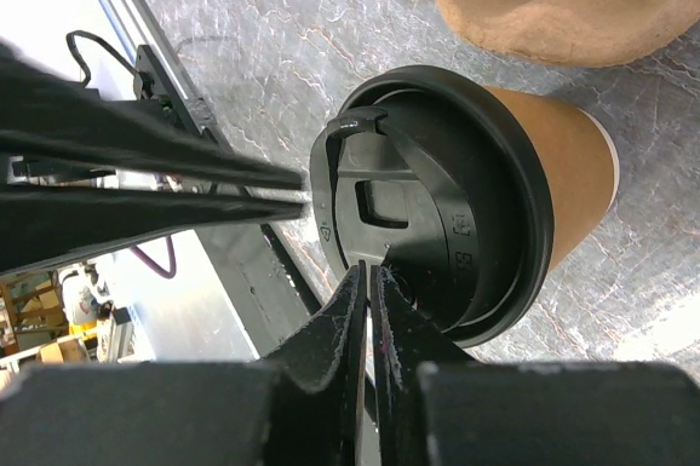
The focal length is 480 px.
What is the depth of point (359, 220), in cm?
14.4
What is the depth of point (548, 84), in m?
0.205
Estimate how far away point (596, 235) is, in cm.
20.4
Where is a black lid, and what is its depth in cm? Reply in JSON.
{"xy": [430, 183], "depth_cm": 11.6}
